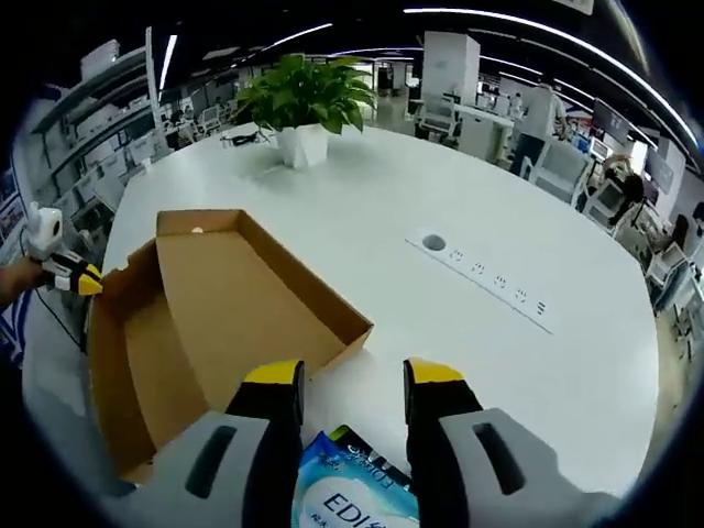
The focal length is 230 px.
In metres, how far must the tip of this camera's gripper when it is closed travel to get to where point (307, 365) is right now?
0.09

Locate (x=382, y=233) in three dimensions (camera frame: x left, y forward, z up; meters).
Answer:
(-0.050, 0.390, 0.045)

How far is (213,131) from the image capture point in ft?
13.35

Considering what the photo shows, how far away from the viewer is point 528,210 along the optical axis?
0.47 m

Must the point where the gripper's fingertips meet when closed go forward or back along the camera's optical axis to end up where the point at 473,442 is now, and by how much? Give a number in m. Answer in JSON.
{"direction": "back", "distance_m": 0.086}

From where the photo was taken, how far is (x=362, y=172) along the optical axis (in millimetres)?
575

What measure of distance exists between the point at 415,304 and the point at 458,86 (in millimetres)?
5517

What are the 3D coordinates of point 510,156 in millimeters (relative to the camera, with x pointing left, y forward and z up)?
(-1807, 2009, 1184)

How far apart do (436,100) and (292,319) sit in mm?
3323

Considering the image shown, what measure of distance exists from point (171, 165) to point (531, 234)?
148.7 cm

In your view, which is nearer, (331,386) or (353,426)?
(353,426)

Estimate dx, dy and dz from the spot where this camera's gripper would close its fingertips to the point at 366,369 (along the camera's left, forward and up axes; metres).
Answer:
(-0.003, 0.100, -0.061)

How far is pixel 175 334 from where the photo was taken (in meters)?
0.24

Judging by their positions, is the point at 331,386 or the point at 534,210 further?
the point at 534,210

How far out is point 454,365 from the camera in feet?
0.73

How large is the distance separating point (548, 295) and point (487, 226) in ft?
0.62

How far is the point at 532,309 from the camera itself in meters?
0.27

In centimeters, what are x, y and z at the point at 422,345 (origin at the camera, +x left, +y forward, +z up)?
(-8.0, 24.5, -9.8)

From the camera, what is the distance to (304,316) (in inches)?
9.91

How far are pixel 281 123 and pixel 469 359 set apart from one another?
61.4 centimetres

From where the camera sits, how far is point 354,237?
38.4 centimetres

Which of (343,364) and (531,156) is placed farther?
(531,156)

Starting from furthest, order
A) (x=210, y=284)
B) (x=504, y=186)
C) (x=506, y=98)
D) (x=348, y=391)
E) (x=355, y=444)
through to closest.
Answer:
1. (x=506, y=98)
2. (x=504, y=186)
3. (x=210, y=284)
4. (x=348, y=391)
5. (x=355, y=444)

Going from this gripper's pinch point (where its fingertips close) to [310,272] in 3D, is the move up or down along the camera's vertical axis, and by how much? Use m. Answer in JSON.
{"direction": "up", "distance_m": 0.042}

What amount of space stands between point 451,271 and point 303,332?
0.23 m

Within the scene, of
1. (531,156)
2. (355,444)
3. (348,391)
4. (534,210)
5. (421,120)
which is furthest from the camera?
(421,120)

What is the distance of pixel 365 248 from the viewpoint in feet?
1.20
